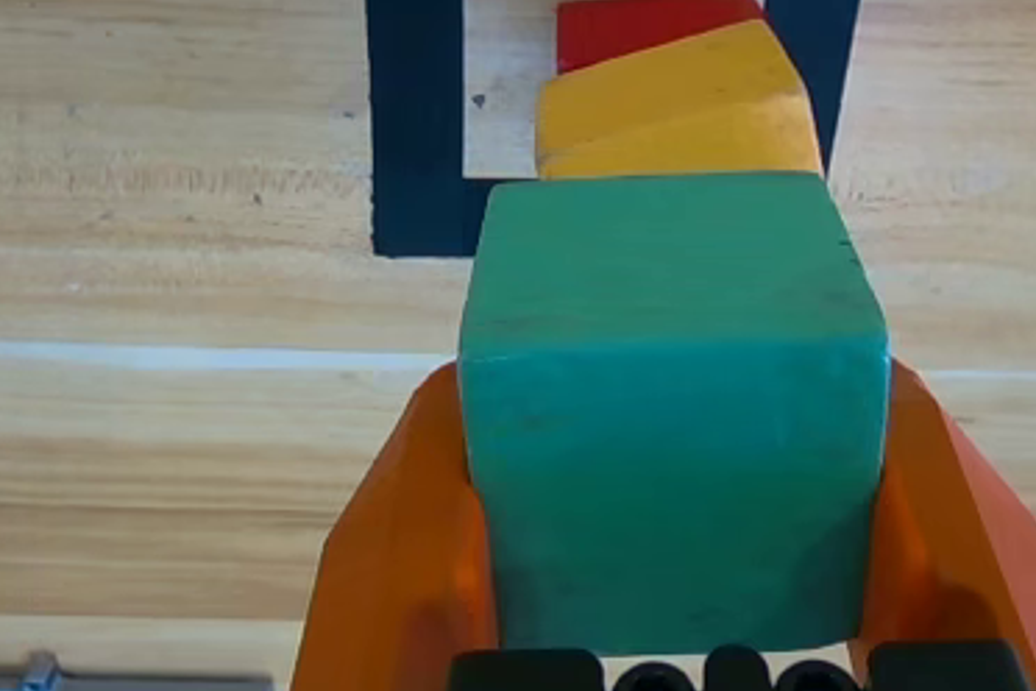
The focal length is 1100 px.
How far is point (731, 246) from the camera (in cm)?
11.5
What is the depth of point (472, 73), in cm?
23.2
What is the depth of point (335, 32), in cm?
22.6
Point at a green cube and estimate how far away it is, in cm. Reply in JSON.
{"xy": [680, 360], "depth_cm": 10.2}
